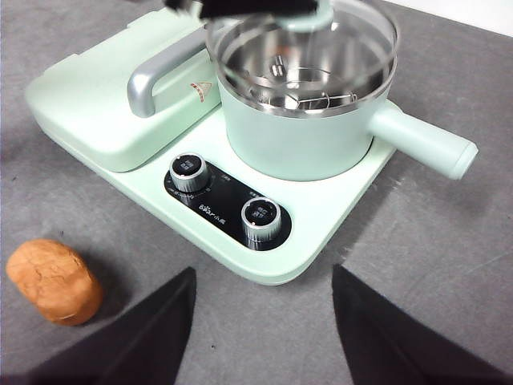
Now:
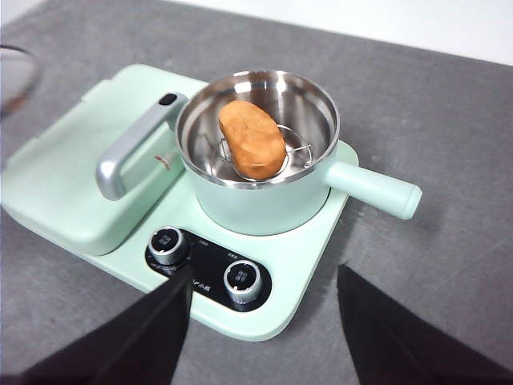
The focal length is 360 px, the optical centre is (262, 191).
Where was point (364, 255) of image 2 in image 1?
[395, 224]
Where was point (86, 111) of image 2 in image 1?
[130, 34]
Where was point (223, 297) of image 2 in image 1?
[237, 233]
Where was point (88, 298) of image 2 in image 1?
[101, 219]
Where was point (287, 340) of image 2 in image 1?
[297, 293]
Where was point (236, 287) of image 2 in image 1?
[253, 223]
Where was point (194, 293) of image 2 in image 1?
[208, 223]
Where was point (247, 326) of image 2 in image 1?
[257, 265]
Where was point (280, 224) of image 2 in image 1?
[311, 169]
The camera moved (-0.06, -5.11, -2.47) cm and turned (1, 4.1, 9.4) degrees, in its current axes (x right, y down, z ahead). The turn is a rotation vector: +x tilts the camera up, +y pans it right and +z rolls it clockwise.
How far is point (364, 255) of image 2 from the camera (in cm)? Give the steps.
In image 1: (395, 224)
Lens distortion: small
Corrected for the turn = (395, 224) rotated by (-1, -4.1, -9.4) degrees = (371, 210)
Disparity in y = 210 - 255 = -45 px
Pixels from centre = 210 - 191 = 19 px
Depth = (focal length · move down - pixels from centre · move ahead) / disparity = (360 · (-5.11) - 19 · (-2.47)) / (-45) = (-1839.6 - (-46.93)) / (-45) = -1792.67 / (-45) = 39.8 cm
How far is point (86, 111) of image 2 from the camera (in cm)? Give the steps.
In image 1: (130, 34)
Lens distortion: small
Corrected for the turn = (130, 34) rotated by (-1, -4.1, -9.4) degrees = (77, 63)
Disparity in y = 63 - 111 = -48 px
Pixels from centre = 63 - 191 = -128 px
Depth = (focal length · move down - pixels from centre · move ahead) / disparity = (360 · (-5.11) - (-128) · (-2.47)) / (-48) = (-1839.6 - 316.16) / (-48) = -2155.76 / (-48) = 44.9 cm
